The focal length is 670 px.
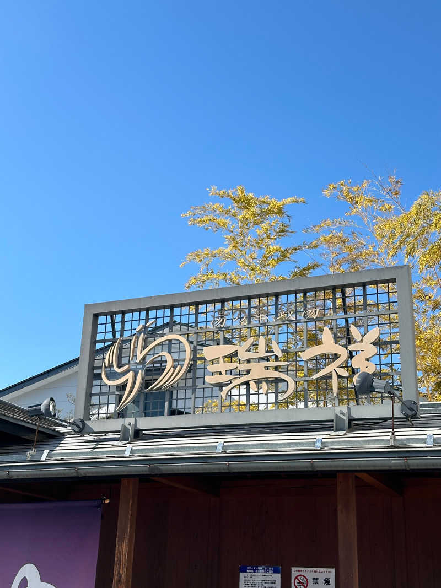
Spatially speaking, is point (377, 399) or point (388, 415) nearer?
point (388, 415)

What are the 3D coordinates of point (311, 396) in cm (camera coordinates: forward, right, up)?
(1678, 226, -255)

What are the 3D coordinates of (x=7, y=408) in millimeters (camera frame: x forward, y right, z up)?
(9023, -2852, -1528)

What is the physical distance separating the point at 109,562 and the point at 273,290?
413 centimetres

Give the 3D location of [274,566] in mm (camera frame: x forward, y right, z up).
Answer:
(7906, 637, -3201)

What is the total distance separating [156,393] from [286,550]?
646 cm

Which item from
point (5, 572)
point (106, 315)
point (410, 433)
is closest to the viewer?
point (410, 433)

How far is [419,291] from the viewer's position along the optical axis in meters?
16.8

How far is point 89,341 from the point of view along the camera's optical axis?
9.88 m

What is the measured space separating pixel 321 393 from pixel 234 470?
9.32 m

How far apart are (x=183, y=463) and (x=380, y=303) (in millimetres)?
3307

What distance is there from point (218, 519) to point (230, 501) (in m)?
0.27

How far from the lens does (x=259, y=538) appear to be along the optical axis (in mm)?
8117

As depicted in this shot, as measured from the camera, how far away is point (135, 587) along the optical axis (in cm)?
859

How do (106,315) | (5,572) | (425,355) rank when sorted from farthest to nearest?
(425,355), (106,315), (5,572)

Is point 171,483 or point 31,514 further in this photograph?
point 31,514

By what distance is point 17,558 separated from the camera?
840 centimetres

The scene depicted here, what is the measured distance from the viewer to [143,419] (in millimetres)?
8867

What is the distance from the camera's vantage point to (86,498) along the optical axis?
365 inches

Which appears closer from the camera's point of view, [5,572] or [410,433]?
[410,433]

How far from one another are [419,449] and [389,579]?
91.2 inches

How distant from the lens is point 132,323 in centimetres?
977

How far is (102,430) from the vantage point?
358 inches
